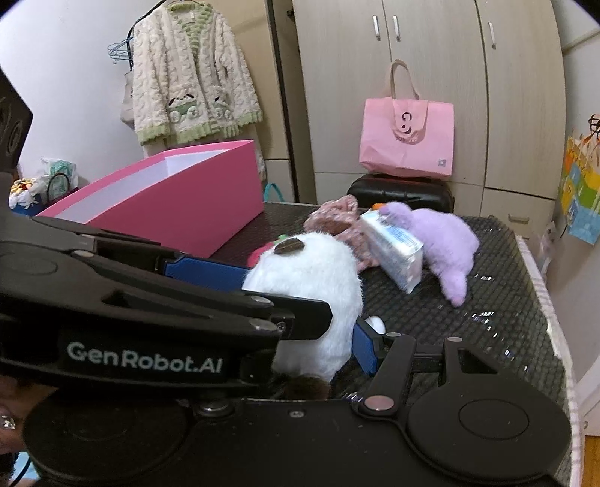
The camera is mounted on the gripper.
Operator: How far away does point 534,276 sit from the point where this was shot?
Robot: 23.0 centimetres
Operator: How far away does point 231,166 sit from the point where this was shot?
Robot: 33.0 centimetres
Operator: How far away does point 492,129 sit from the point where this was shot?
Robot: 72.2 centimetres
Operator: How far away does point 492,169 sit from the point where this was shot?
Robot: 79.7 centimetres
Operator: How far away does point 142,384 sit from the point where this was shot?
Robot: 5.0 centimetres
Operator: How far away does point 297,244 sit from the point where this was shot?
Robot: 13.9 centimetres
